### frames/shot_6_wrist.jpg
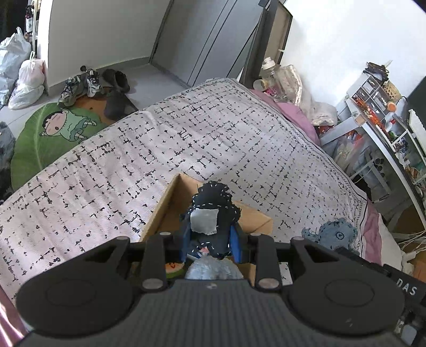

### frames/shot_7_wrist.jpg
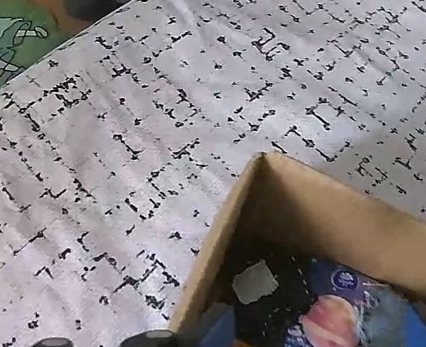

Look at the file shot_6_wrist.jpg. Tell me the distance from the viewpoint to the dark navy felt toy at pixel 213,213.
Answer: 13.6 cm
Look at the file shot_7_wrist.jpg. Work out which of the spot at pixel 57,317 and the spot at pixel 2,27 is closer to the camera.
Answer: The spot at pixel 57,317
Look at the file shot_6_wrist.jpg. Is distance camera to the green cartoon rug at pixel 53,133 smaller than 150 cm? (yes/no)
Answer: Yes
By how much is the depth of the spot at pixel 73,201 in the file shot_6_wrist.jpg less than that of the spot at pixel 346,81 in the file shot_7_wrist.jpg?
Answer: 14.9 cm
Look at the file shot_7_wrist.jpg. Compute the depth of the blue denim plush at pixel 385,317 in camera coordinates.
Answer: 25.1 cm
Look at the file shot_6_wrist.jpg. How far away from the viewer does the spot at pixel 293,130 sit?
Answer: 66.5 cm
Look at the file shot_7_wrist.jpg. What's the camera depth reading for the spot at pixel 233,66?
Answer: 39.3 cm
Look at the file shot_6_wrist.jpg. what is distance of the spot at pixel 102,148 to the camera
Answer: 32.5 cm
